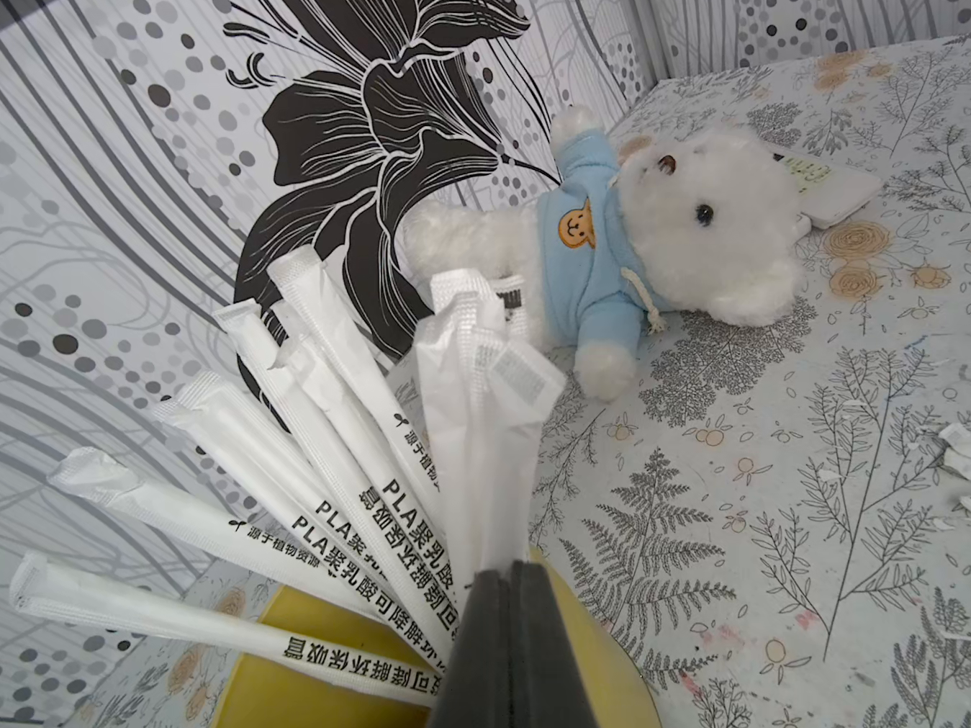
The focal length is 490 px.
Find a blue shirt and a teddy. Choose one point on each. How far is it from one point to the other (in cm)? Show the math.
Blue shirt: at (592, 301), depth ≈ 35.5 cm
Teddy: at (660, 232), depth ≈ 32.3 cm
Difference in the image plane ≈ 5.7 cm
Depth difference = 35.5 - 32.3 = 3.2 cm
Distance = sqrt(difference in the image plane^2 + depth difference^2) = sqrt(5.7^2 + 3.2^2) = 6.5 cm
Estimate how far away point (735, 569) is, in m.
0.252
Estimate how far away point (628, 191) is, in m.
0.331
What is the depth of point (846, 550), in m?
0.236
